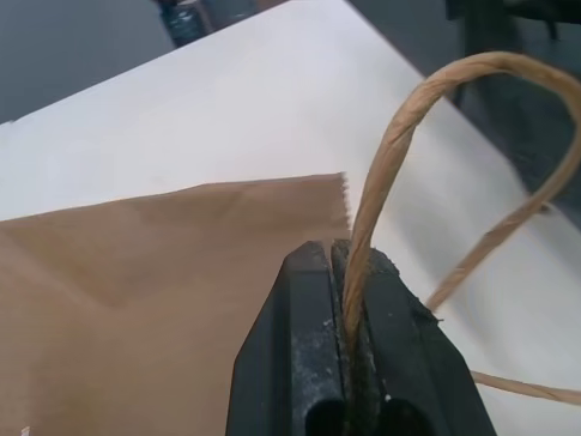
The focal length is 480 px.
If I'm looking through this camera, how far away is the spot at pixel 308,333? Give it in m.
0.064 m
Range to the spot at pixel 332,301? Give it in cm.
7.1 cm
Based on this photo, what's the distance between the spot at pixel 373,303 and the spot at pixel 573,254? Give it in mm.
150 mm
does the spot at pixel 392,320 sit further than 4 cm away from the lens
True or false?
true
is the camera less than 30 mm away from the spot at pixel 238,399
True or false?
false
